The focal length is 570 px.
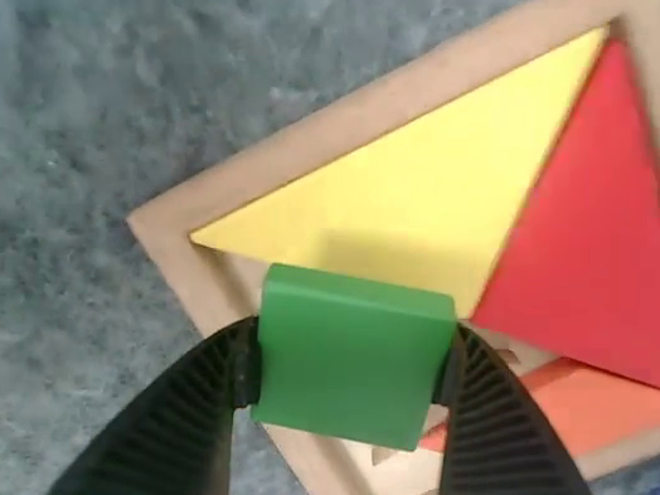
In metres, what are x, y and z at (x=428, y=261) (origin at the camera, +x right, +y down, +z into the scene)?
(0.024, 0.003, 0.138)

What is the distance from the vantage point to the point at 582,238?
5.41 inches

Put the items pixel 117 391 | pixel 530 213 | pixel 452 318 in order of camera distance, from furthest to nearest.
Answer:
1. pixel 117 391
2. pixel 530 213
3. pixel 452 318

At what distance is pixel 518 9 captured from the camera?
121mm

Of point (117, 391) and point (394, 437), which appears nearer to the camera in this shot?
point (394, 437)

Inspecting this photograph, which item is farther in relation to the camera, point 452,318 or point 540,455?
point 452,318

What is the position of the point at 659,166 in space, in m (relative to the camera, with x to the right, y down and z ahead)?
(0.075, -0.018, 0.131)

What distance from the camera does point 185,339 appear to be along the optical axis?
0.501 ft

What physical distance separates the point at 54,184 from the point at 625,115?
0.13 metres

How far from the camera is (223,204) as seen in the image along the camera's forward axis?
0.13m

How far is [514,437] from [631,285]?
6.9cm

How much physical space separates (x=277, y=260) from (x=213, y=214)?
0.73 inches

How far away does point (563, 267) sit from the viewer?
0.458 feet

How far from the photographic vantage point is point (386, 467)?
0.17 metres

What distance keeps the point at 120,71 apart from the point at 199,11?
0.074ft

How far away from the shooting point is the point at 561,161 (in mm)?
130

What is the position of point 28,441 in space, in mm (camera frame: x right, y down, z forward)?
(-86, 55, 163)

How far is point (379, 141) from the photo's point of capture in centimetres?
12.8

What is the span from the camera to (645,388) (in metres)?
0.15

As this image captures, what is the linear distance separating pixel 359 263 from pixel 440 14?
0.06 metres

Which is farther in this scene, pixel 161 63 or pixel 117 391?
pixel 117 391

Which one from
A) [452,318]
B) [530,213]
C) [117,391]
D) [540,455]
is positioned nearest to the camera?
[540,455]

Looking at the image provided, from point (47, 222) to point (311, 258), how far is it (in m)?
0.07
